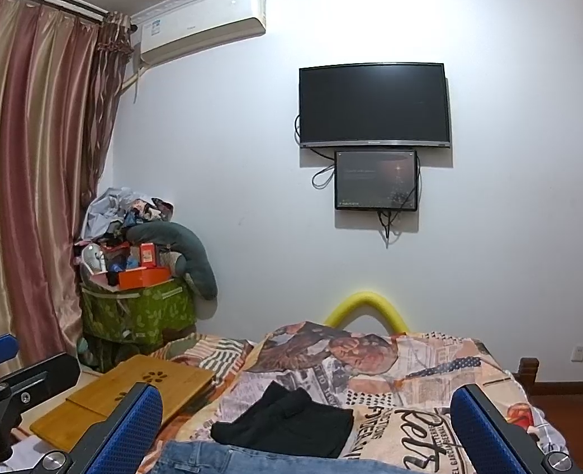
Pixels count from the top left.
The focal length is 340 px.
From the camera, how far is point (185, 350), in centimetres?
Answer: roughly 119.1 cm
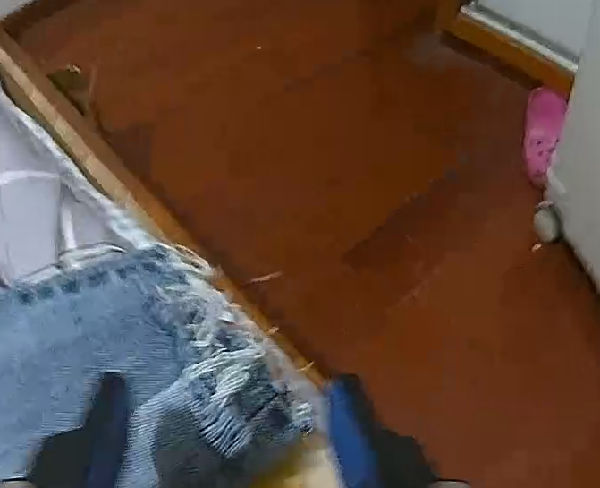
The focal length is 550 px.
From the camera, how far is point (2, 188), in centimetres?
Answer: roughly 29.8 cm
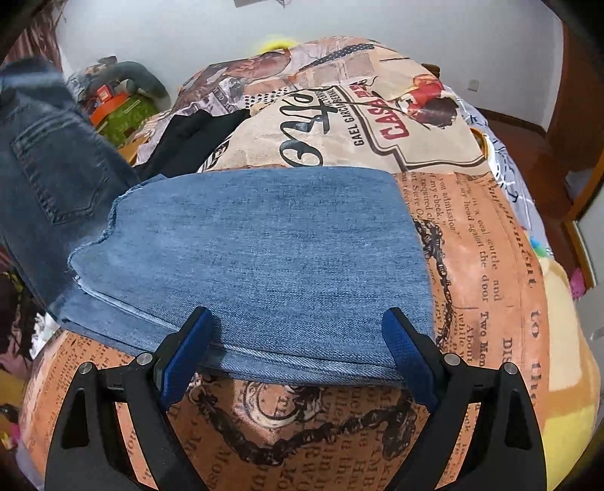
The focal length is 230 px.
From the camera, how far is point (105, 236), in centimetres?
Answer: roughly 16.7 cm
